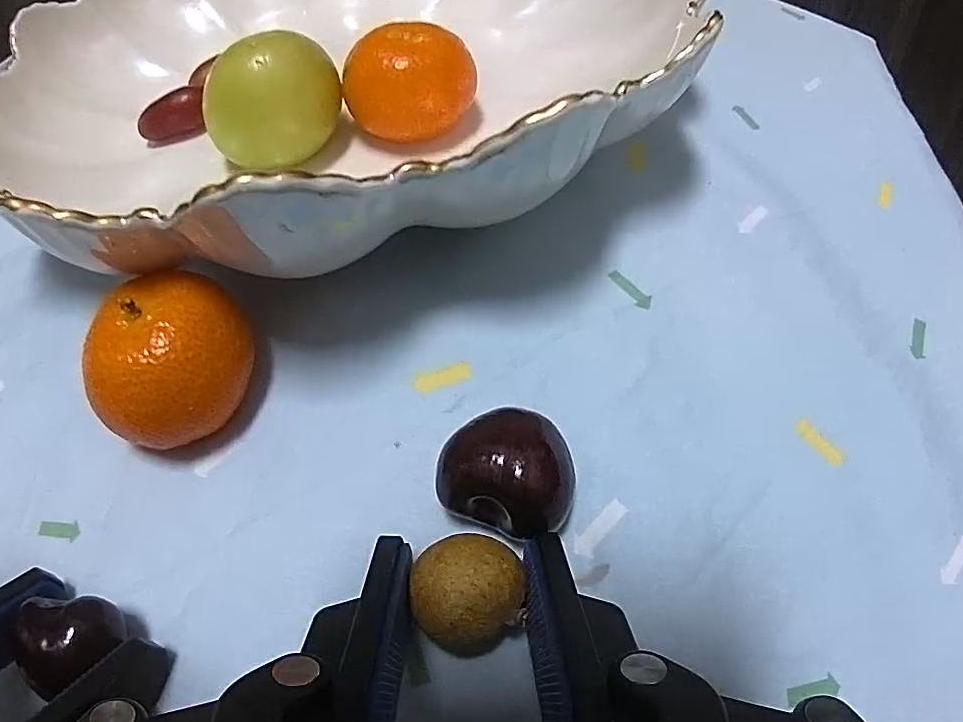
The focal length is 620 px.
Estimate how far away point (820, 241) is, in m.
0.173
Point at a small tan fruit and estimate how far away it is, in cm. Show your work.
Location: (465, 589)
Opposite edges: (426, 548), (503, 628)
Size in the image = √((503 − 426)² + (628 − 548)²) = 111 px
Physical size ≈ 2.1 cm
Distance from the camera = focal length × physical size / size in the image = 620 × 2.1 / 111 = 11.7 cm
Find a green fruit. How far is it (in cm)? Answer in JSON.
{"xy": [270, 102], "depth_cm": 17.1}
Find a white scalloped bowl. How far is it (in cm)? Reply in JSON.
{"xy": [570, 3], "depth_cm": 22.3}
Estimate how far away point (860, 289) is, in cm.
16.2
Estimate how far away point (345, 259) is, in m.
0.143
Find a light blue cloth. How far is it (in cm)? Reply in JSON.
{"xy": [804, 477], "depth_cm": 13.5}
